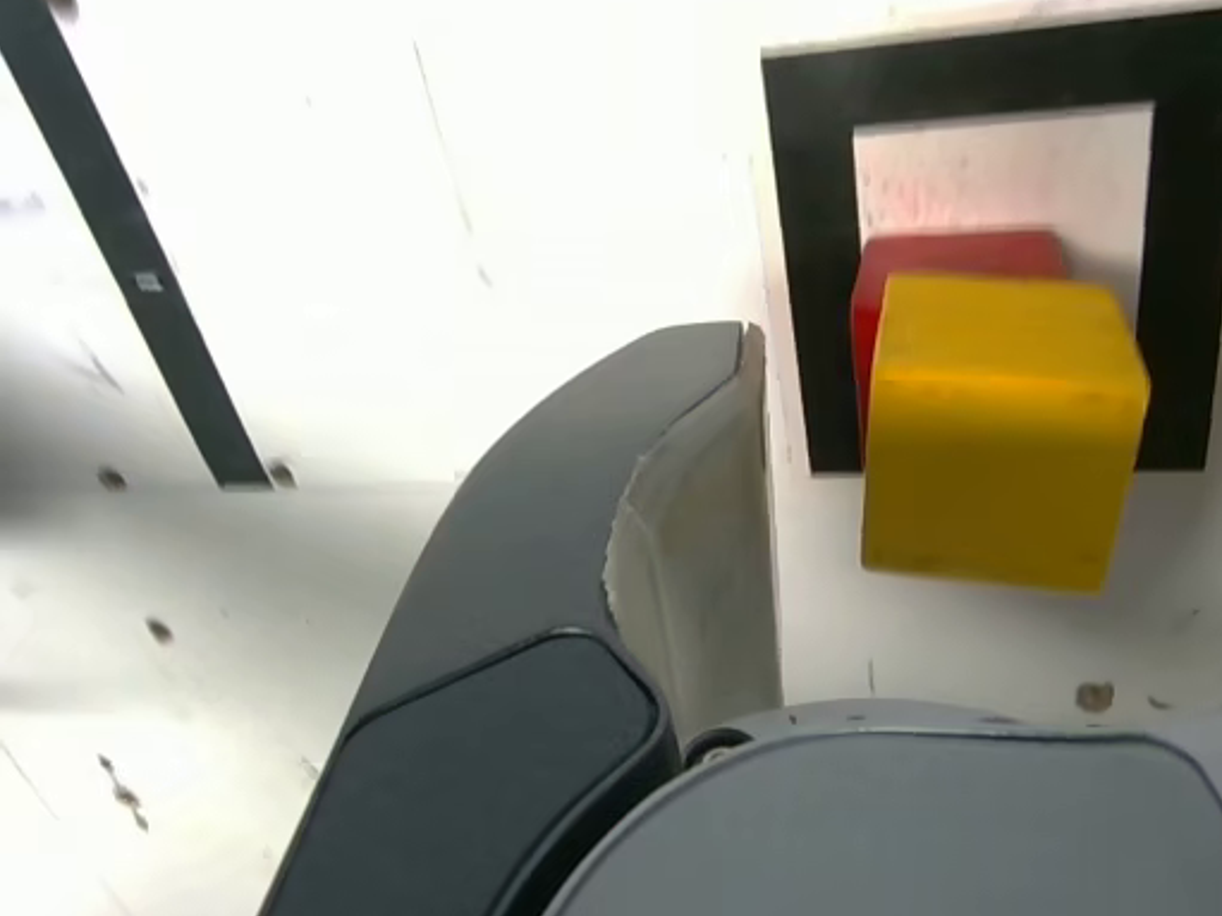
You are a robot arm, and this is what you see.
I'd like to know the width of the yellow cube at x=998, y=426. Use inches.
About 1.6 inches.

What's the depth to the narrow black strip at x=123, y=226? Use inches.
Estimated at 9.8 inches.

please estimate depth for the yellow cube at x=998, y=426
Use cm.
It's roughly 14.3 centimeters from the lens.

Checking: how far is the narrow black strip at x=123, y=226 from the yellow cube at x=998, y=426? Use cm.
The distance is about 23.9 centimeters.

